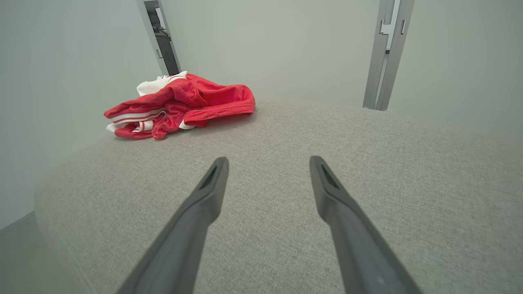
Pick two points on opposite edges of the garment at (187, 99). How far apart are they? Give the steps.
Real size ≈ 26.4 cm
Edge pixels: (112, 121), (240, 85)
Size in pixels = √((240 − 112)² + (121 − 85)²) = 133 px
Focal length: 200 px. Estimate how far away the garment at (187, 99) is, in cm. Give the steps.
Depth = focal length × real size ÷ size in pixels = 200 × 26.4 ÷ 133 = 39.7 cm
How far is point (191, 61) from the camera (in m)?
1.070
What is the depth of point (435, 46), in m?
0.514
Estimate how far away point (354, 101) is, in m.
0.707
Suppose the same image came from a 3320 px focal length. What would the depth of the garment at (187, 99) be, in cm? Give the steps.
Depth = focal length × real size ÷ size in pixels = 3320 × 26.4 ÷ 133 = 659.0 cm
